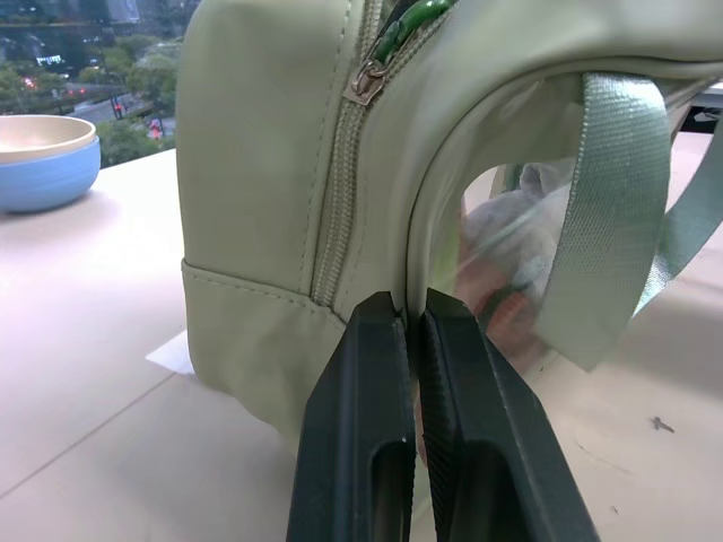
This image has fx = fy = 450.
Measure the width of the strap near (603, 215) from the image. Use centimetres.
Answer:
1.7 centimetres.
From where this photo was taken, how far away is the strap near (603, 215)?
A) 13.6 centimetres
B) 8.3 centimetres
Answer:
B
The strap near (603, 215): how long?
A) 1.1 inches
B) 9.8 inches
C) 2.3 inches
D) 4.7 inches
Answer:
C
